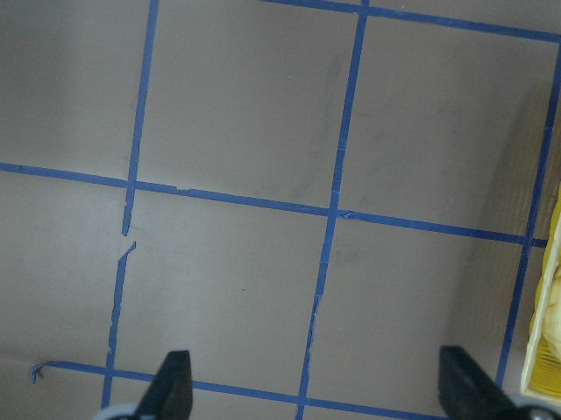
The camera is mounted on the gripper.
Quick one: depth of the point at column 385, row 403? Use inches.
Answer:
19.7 inches, roughly.
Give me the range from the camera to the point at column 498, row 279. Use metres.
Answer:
It's about 0.486 metres away.
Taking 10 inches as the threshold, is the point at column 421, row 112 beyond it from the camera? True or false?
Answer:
true
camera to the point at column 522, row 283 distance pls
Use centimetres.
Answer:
Around 48.6 centimetres.
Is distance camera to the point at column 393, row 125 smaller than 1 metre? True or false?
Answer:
true
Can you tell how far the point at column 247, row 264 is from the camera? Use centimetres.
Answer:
Maybe 49.0 centimetres.
